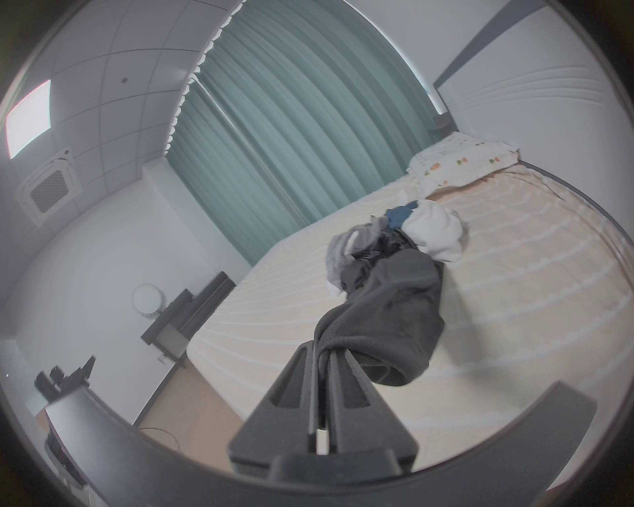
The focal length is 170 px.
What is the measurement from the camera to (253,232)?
2.549m

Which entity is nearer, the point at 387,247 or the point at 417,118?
the point at 387,247

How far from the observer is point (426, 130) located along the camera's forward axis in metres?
1.068

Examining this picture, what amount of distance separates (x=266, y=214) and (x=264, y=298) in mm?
1636

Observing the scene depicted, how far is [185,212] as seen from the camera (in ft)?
7.821

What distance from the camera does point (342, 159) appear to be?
4.854 feet

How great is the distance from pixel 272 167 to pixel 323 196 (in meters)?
0.668

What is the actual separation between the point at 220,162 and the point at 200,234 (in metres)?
1.258

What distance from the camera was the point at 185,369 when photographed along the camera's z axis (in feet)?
6.187

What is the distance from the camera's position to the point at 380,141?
4.161 ft

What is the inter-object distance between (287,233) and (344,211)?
3.900 ft

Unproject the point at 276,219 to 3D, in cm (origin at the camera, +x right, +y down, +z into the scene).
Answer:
(-53.1, -45.2, 223.3)

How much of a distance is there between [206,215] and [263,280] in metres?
2.375

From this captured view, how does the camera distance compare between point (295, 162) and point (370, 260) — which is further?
point (295, 162)

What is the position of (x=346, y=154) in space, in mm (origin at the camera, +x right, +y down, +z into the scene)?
(278, -921, 1443)

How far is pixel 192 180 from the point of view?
7.554ft

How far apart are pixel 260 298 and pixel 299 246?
519mm

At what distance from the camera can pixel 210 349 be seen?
0.756 m

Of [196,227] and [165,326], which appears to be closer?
[165,326]

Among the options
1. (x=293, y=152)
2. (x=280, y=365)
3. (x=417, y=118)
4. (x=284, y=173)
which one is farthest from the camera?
(x=284, y=173)

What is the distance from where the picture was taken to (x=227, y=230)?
108.21 inches

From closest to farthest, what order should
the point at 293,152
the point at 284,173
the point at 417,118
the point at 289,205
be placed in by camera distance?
the point at 417,118
the point at 293,152
the point at 284,173
the point at 289,205

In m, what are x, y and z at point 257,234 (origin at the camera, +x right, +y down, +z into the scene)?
(-0.917, -0.294, 2.562)
